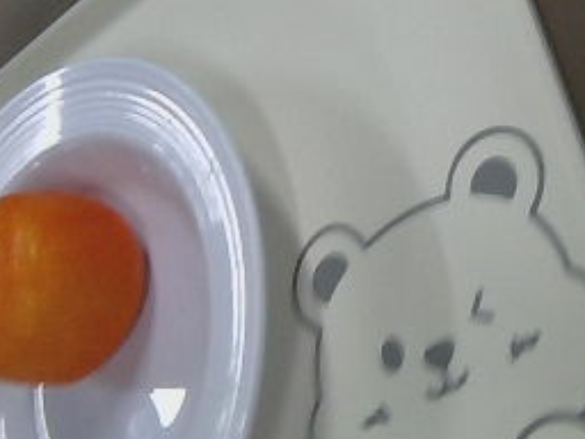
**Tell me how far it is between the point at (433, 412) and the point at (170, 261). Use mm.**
140 mm.

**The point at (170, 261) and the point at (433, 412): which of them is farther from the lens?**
The point at (170, 261).

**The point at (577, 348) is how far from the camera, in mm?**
289 mm.

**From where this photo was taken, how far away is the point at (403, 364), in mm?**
333 mm.

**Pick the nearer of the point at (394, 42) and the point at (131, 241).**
The point at (394, 42).

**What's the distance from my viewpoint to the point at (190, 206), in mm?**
391 mm.

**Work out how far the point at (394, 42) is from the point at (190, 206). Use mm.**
95 mm.

